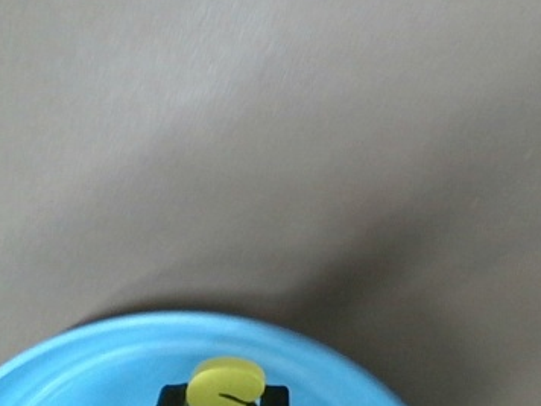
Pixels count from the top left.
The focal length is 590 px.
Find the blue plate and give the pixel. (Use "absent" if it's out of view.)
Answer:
(x=44, y=403)
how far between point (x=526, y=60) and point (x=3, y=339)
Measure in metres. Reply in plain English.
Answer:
About 0.208 m.
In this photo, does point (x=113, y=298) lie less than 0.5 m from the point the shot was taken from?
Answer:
yes
